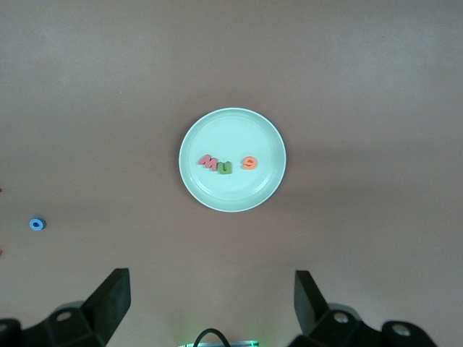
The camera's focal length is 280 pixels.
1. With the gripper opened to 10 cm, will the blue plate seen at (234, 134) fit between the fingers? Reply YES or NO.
NO.
